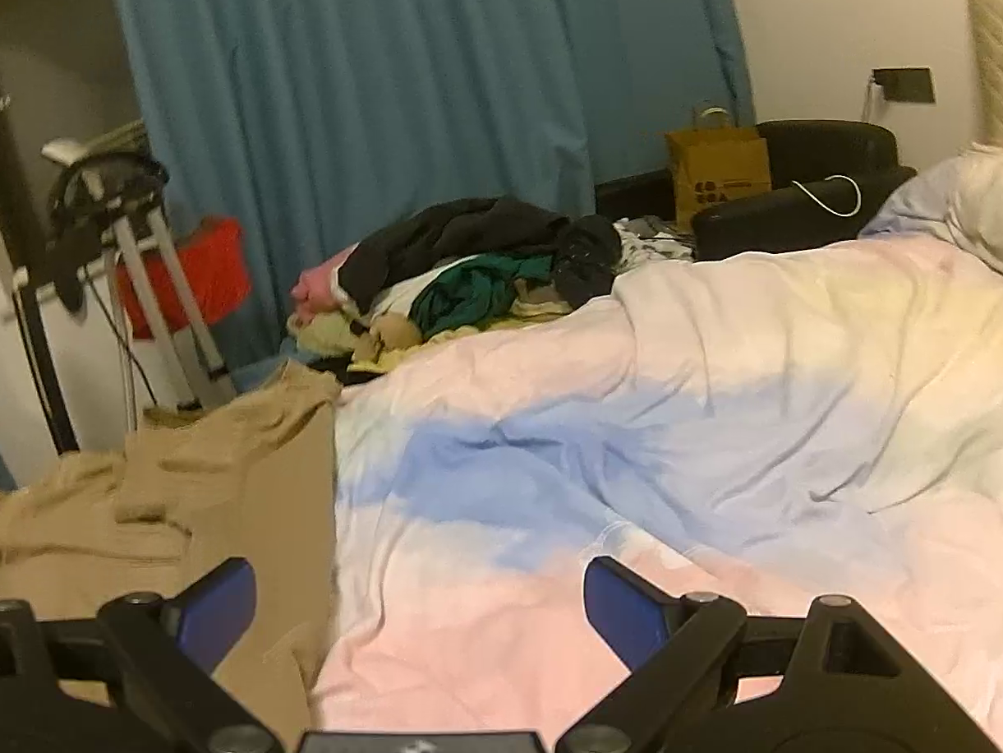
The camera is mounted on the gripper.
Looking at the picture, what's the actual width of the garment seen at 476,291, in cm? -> 12.8
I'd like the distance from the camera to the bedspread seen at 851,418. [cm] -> 37.5
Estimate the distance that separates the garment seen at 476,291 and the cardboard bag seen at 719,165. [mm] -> 762
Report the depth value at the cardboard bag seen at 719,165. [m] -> 1.317
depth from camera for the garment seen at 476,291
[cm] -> 117.5
